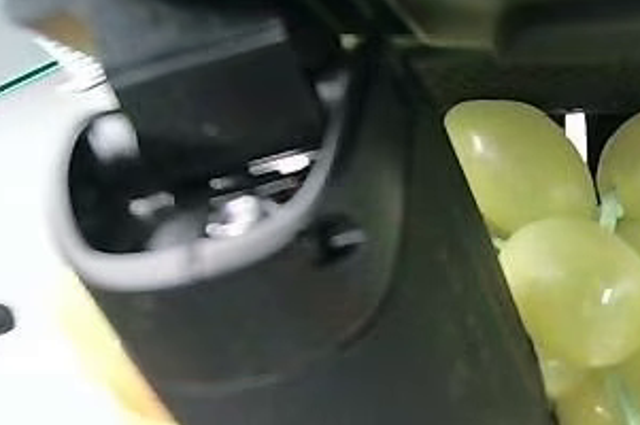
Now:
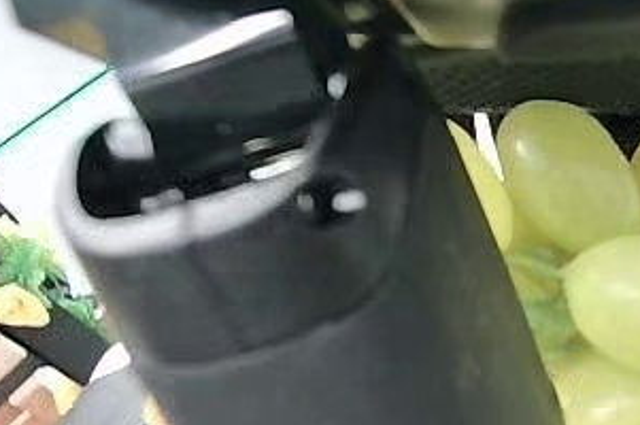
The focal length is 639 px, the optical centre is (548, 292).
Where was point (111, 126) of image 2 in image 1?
on the gripper
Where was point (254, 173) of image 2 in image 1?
moved
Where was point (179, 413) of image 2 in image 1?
on the gripper
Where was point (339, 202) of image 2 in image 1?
moved
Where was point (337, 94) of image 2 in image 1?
on the gripper
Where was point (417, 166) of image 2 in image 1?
on the gripper
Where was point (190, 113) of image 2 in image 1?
on the gripper
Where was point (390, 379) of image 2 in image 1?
on the gripper
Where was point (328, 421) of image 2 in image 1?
on the gripper
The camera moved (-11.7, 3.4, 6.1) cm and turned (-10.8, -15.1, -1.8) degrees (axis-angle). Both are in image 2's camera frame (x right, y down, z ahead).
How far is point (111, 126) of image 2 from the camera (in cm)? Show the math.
Same point in image 1: it moves with the camera, so can't triangulate
Estimated depth ≈ 5.8 cm
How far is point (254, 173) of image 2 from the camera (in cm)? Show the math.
Same point in image 1: it moved, so can't triangulate
Estimated depth ≈ 6.0 cm
